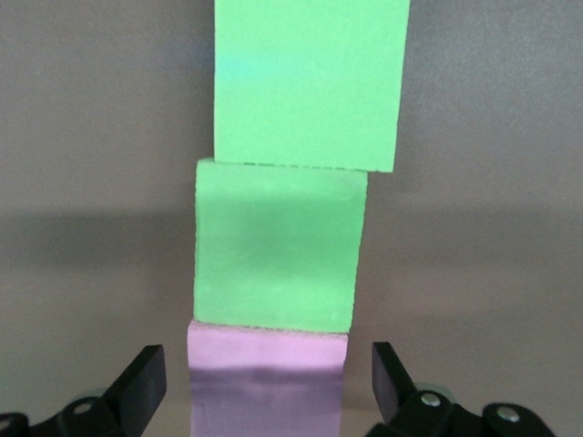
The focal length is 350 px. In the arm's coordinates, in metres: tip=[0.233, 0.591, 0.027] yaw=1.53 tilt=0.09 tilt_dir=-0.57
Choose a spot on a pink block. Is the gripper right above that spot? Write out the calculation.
Pink block: pixel (266, 383)
Spot straight below the gripper: (270, 348)
Gap right in the picture ≈ 0.000 m
Gap up in the picture ≈ -0.004 m
Picture right, in the arm's axes = (cos(yaw), sin(yaw)) = (cos(1.53), sin(1.53)) = (0.041, 0.999)
Picture up, in the arm's axes = (-sin(yaw), cos(yaw)) = (-0.999, 0.041)
Move = gap right · picture right + gap up · picture up = 0.000 · (0.041, 0.999) + (-0.004) · (-0.999, 0.041) = (0.004, 0.000) m
New position = tip + move = (0.233, 0.591) + (0.004, 0.000) = (0.237, 0.591) m
Distance to move = √(0.004² + 0.000²) = 0.004 m
Lined up (within 0.02 m)? 0.004 < 0.02, so yes
